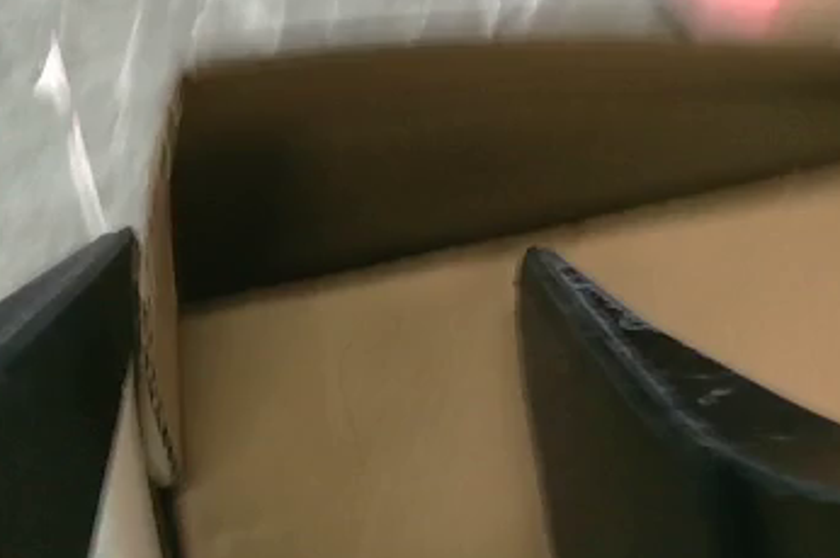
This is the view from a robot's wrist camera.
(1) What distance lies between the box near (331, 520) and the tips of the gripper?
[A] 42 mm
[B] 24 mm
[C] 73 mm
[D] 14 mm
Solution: A
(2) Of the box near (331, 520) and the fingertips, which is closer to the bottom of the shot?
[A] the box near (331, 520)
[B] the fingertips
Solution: A
